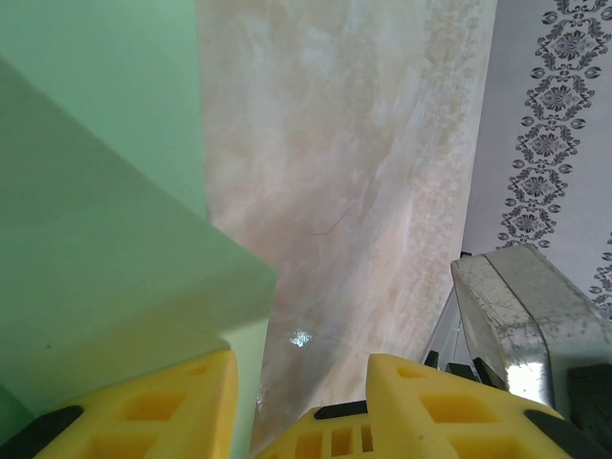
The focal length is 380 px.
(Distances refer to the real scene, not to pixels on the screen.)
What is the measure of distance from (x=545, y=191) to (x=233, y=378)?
57.3 cm

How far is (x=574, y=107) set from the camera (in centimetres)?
46.3

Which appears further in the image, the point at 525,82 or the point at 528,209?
the point at 528,209

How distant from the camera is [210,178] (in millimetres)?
96

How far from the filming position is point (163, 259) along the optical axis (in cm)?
8.1

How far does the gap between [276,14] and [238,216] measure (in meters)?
0.06

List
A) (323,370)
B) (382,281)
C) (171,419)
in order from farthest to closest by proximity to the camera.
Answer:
1. (382,281)
2. (323,370)
3. (171,419)

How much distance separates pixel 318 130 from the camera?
135mm

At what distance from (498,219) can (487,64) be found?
0.27 metres

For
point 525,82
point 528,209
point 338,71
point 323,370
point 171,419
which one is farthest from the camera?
point 528,209

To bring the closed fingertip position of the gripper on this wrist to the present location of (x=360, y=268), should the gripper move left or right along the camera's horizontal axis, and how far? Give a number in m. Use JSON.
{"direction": "right", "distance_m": 0.032}

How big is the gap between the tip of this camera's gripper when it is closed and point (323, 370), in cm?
10.0

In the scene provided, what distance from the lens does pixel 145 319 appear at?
79mm

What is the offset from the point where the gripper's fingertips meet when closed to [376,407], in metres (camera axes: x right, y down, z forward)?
(0.016, 0.005, -0.009)

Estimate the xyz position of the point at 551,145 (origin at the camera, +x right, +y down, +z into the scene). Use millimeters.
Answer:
(334, -116, 495)

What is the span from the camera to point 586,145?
18.72 inches

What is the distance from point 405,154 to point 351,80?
0.09m

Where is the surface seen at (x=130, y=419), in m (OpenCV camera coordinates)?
(-0.030, 0.033, 0.066)

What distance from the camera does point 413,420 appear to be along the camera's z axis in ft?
0.20

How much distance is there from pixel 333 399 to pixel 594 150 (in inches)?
19.15

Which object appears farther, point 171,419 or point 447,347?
point 447,347

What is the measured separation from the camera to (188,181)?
0.291ft

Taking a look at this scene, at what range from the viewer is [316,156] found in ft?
0.45

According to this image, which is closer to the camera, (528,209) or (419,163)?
(419,163)

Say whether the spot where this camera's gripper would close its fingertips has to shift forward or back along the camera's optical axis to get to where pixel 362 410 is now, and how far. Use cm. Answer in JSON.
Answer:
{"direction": "forward", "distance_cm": 3.5}

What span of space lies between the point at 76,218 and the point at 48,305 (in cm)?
1.6

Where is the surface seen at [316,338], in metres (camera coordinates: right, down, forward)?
(0.008, 0.048, 0.172)
